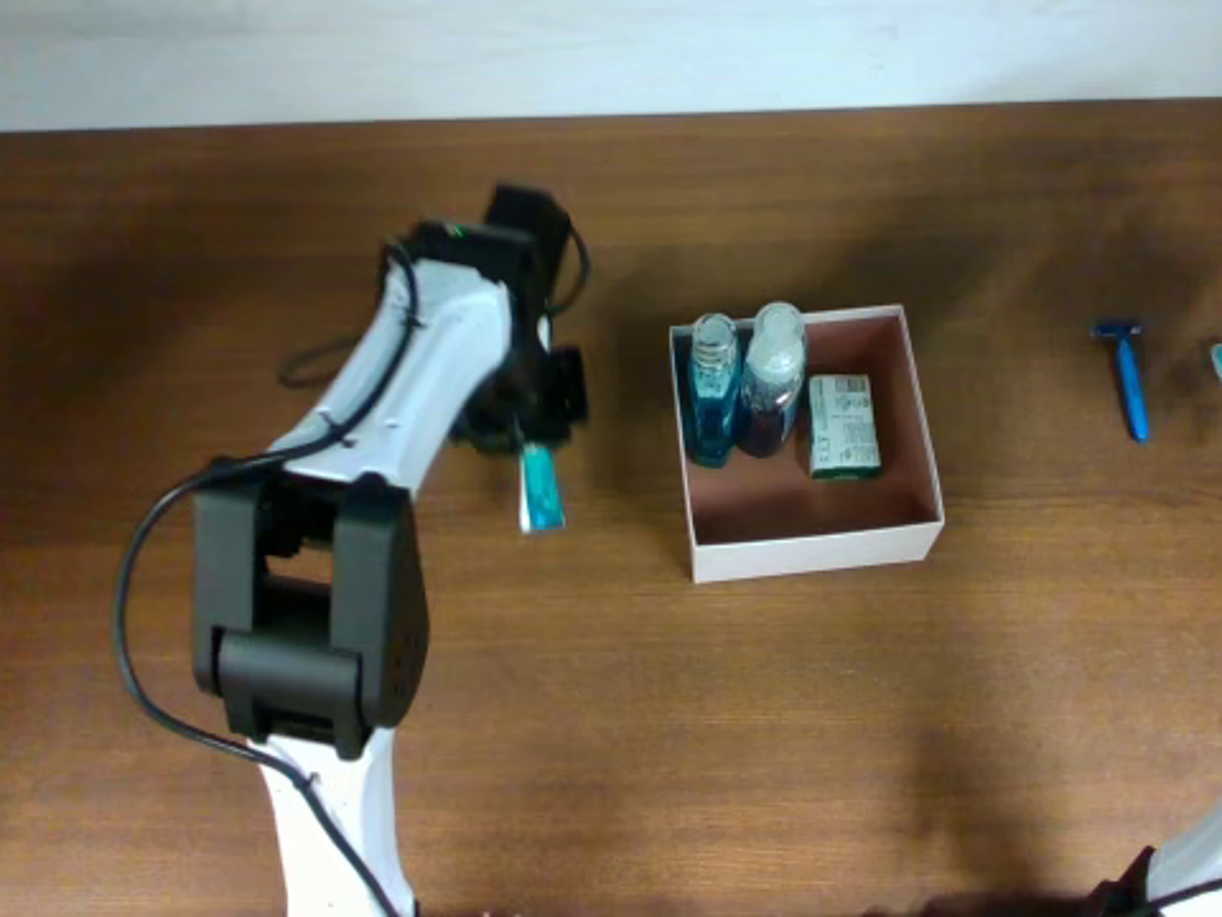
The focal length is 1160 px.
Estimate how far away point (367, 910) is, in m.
0.63
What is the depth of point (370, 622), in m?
0.51
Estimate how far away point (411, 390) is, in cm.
56.8
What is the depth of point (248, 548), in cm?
51.0
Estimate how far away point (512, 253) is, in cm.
65.5
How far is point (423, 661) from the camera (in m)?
0.57
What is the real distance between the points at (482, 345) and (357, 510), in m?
0.17
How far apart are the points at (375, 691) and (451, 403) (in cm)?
16.4
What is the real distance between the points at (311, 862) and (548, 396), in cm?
34.6
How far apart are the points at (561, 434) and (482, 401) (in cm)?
7.0
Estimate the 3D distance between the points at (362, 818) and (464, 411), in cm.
31.7
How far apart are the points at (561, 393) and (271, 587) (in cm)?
32.0
